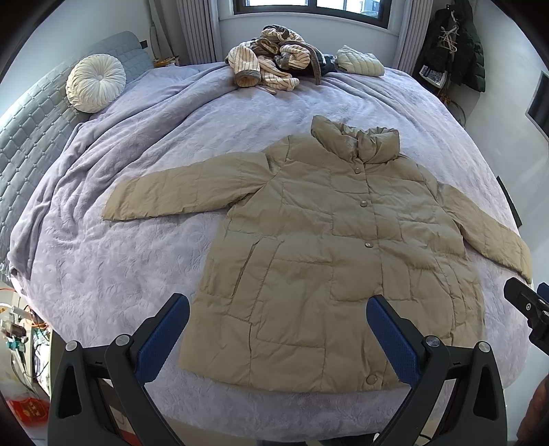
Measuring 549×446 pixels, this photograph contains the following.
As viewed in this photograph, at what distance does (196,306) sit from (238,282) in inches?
3.07

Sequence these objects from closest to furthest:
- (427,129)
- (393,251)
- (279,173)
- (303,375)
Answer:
(303,375) → (393,251) → (279,173) → (427,129)

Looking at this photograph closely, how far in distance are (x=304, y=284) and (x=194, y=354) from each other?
204 mm

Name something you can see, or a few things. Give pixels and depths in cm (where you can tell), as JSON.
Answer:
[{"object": "folded pale puffer", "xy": [360, 59]}, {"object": "bed", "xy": [120, 274], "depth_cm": 36.1}, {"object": "khaki quilted puffer jacket", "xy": [326, 247], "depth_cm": 36.2}, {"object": "round white cushion", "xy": [94, 82]}]

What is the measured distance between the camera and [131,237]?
0.40 meters

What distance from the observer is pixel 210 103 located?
67.3 cm

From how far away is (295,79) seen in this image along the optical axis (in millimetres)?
681

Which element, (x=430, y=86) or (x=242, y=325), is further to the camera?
(x=430, y=86)

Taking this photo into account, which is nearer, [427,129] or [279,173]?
[279,173]

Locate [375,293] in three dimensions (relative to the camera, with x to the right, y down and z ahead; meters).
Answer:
(0.160, 0.093, 0.310)

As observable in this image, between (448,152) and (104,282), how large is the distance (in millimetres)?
1101

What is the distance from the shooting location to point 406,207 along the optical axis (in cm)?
41.6

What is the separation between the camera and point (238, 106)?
661 mm

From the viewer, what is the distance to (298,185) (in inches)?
17.45

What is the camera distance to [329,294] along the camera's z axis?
314 millimetres

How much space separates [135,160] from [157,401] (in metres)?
0.65

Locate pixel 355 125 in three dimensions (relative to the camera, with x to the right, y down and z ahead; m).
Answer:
(0.253, -0.354, 0.583)

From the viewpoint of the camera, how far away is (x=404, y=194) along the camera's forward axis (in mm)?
437
